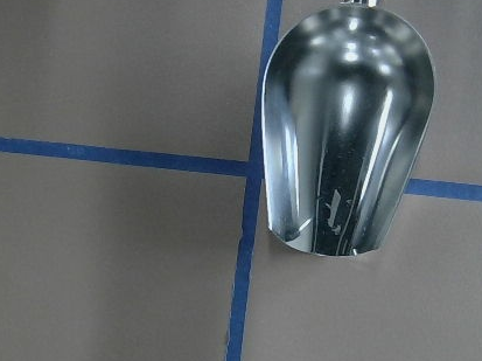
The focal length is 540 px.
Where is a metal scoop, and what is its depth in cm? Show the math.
Position in the image: (344, 148)
Edge pixels: (262, 91), (433, 91)
Size in the image = 433 - 262 = 171 px
True size ≈ 9.7 cm
Depth = focal length * true size / size in the image = 540 * 9.7 / 171 = 30.6 cm
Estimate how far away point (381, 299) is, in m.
0.34
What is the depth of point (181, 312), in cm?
35.3
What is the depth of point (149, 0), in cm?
36.0
